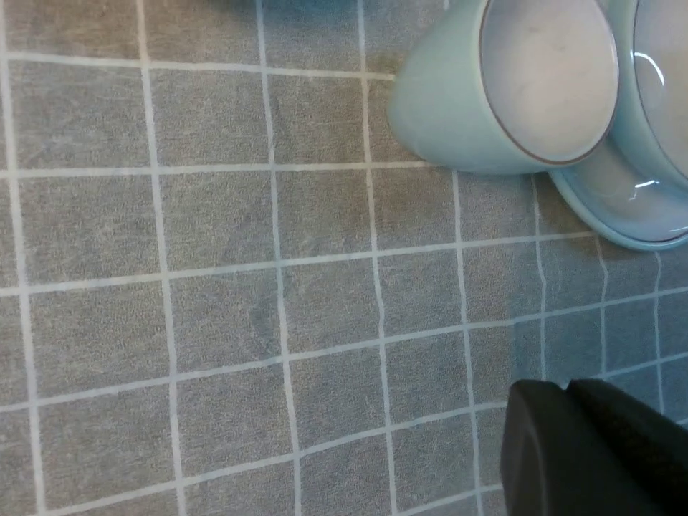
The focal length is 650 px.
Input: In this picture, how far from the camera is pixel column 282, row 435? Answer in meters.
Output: The distance between the lens and pixel column 282, row 435 is 0.266 meters.
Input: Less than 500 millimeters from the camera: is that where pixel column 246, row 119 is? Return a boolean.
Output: True
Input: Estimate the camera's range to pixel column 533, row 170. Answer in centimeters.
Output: The camera sees pixel column 533, row 170 at a depth of 25.6 centimeters.
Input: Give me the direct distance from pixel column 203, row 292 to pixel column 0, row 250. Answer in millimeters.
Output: Measured in 3D, the distance from pixel column 203, row 292 to pixel column 0, row 250 is 73 millimeters.
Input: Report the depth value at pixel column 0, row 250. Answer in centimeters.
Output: In camera coordinates, pixel column 0, row 250 has a depth of 21.5 centimeters.
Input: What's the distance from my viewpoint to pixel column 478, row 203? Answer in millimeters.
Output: In this image, the depth of pixel column 478, row 203 is roughly 324 millimeters.
